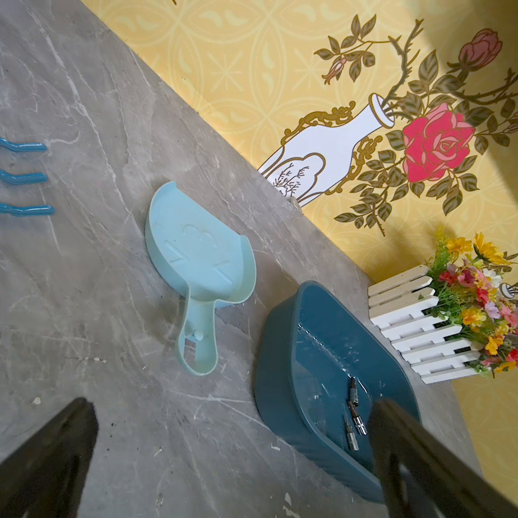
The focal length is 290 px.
Prompt: If I wanted my jaws lined up with the dark teal storage box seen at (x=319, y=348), how far would I slide sideways? A rough figure will do.
Response: 128 millimetres to the right.

Prompt: Which way is the light blue dustpan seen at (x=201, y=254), left or right of the gripper jaws?
Response: I'd say left.

Prompt: Along the line the hand is pointing, how far ahead of the fingertips does the dark teal storage box lie? A rough figure will do.
Response: I'd say 243 millimetres.

Prompt: What's the z-distance of the light blue dustpan from the camera? A rough figure will do.
Response: Roughly 337 millimetres.

